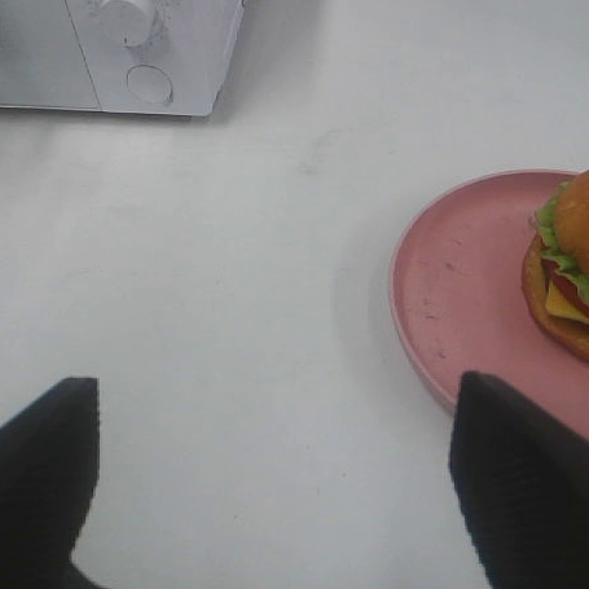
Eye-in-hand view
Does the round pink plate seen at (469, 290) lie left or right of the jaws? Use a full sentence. To grasp the round pink plate, the jaws have to slide right.
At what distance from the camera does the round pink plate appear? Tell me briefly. The round pink plate sits 41.6 centimetres from the camera.
